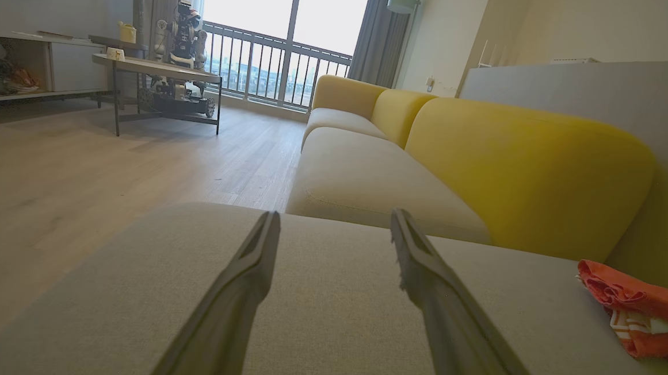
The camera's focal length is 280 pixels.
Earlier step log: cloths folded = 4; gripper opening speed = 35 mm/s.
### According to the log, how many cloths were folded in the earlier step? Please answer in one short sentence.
The log states that 4 cloths were folded.

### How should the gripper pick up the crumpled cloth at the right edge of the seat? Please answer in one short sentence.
It should pinch a raised fold of the cloth gently and lift it slowly, without pressing hard into the cushion.

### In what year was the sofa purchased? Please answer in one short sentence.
The year of purchase cannot be determined from the photo.

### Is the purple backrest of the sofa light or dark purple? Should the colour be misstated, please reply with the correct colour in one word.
Yellow.

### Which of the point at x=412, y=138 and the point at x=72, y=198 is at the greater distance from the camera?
The point at x=412, y=138.

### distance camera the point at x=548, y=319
1.2 feet.

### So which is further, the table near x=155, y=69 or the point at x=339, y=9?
The point at x=339, y=9.

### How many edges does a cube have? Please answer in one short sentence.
A cube has twelve edges.

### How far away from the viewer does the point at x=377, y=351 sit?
0.9 feet.

